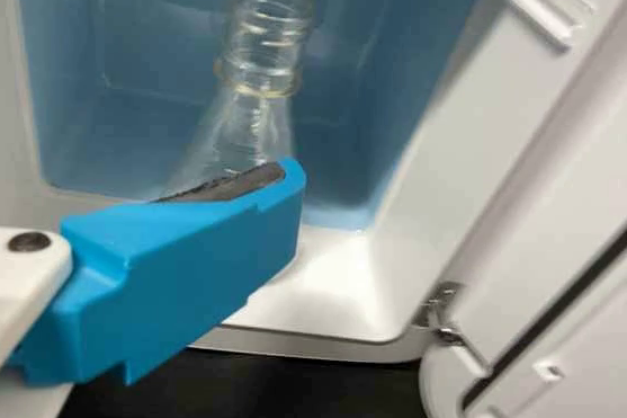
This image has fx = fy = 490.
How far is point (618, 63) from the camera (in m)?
0.152
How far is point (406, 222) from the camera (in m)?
0.264
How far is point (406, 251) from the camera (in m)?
0.259
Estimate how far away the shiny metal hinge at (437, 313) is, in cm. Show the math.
True size ~ 2.6 cm
Opposite edges: (437, 285), (438, 340)
Size in pixels = sqrt((438 - 437)**2 + (340 - 285)**2) = 55 px
Distance = focal length * true size / size in pixels = 490 * 2.6 / 55 = 23.2 cm
